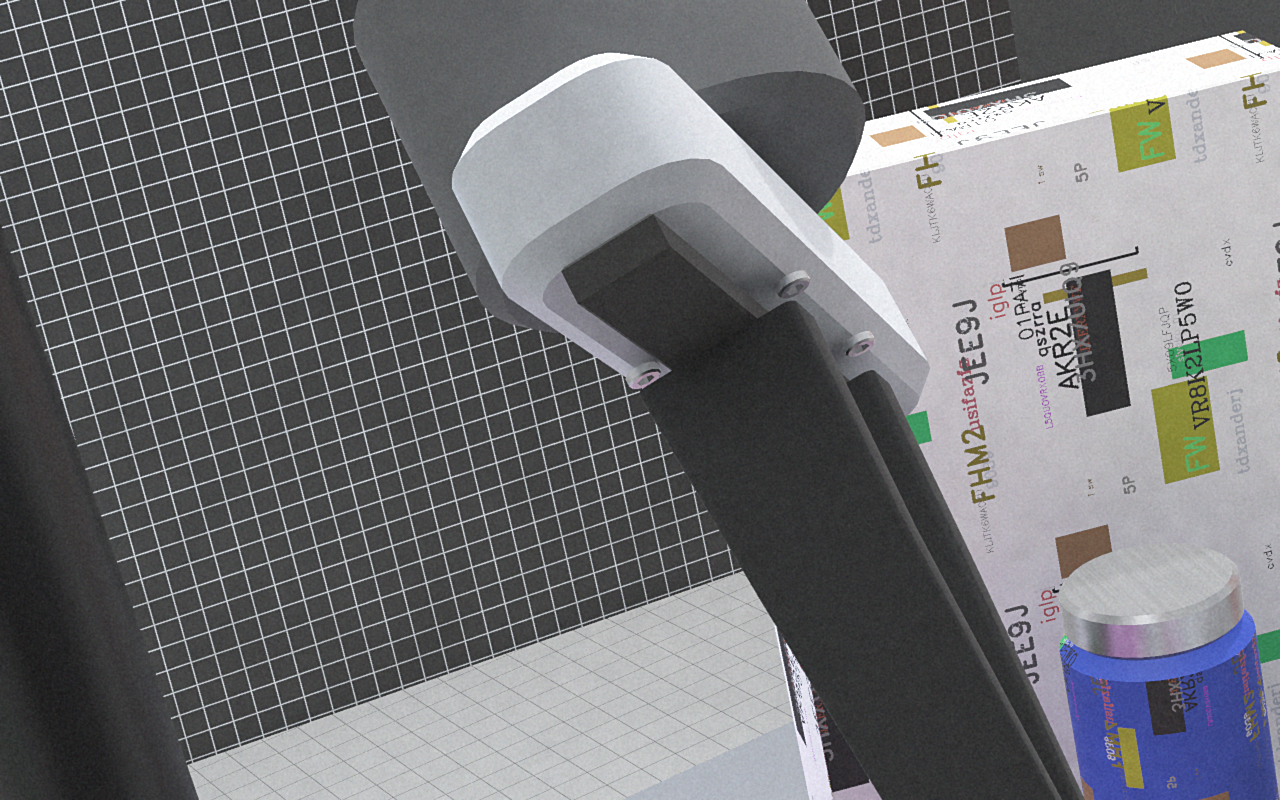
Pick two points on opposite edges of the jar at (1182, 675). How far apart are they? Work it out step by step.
True span ≈ 6.0 cm
Opposite edges: (1066, 692), (1260, 665)
Apparent span = √((1260 - 1066)² + (692 - 665)²) = 196 px
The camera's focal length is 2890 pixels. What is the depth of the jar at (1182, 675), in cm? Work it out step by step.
Depth = focal length · true span / apparent span = 2890 · 6.0 / 196 = 88.5 cm
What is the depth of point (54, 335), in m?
3.014
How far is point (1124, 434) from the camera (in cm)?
94.5
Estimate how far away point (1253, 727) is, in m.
0.891
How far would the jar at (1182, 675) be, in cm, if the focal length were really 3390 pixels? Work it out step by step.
Depth = focal length · true span / apparent span = 3390 · 6.0 / 196 = 103.8 cm
